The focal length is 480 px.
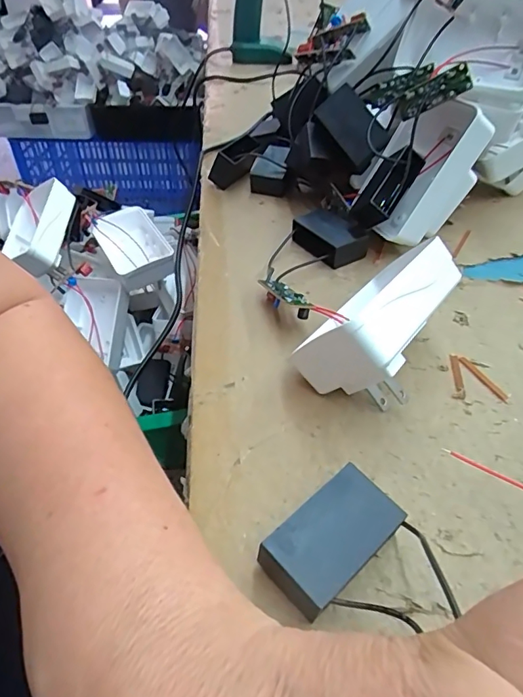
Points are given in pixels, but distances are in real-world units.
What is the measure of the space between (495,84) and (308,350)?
0.229m

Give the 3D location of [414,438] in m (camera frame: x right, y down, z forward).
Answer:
(0.070, 0.041, 0.222)

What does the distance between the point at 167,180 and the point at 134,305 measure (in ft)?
3.868

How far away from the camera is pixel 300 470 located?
0.681ft

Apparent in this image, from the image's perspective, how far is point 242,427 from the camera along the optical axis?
0.741ft

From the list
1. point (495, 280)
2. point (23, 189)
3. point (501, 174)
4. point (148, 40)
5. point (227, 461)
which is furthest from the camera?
point (148, 40)

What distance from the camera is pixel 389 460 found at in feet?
0.699

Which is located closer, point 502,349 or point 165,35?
point 502,349

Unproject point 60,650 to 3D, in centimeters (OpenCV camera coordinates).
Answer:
(-4.5, 6.8, 10.9)

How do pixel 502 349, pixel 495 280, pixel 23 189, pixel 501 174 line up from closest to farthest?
pixel 502 349, pixel 495 280, pixel 501 174, pixel 23 189

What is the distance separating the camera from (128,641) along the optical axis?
106mm

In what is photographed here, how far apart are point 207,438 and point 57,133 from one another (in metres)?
1.577

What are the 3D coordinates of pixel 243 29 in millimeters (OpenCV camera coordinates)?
(-26, -475, 724)

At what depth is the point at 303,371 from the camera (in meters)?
0.236

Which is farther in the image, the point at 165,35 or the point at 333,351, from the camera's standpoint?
the point at 165,35

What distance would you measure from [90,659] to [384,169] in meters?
0.300

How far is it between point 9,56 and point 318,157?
61.90 inches

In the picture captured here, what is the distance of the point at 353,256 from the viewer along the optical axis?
327mm

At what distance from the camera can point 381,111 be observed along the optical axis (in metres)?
0.340

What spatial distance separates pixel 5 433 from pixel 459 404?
0.198m

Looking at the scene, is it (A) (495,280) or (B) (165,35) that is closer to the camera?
(A) (495,280)

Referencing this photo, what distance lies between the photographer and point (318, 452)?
0.711 ft

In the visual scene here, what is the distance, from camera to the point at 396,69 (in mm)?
322
